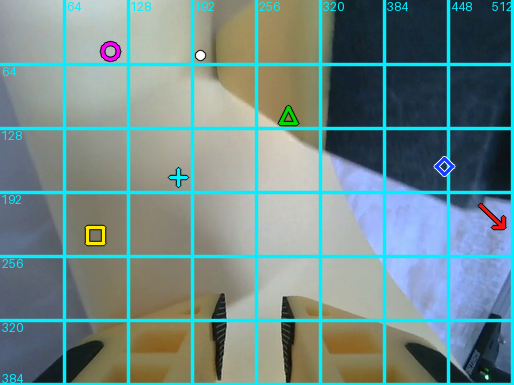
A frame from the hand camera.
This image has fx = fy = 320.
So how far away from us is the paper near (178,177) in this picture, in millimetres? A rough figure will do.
85 millimetres.

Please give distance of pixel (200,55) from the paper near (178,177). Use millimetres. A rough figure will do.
34 millimetres.

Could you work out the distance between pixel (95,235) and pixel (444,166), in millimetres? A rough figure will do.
77 millimetres.

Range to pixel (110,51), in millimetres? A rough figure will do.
70 millimetres.

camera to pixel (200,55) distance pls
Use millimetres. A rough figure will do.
85 millimetres.

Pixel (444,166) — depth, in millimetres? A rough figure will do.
61 millimetres.

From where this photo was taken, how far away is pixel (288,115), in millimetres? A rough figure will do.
68 millimetres.

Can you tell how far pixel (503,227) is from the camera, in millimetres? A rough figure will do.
373 millimetres.

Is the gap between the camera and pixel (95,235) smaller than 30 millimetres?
No.

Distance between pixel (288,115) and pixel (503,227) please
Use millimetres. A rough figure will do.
426 millimetres.

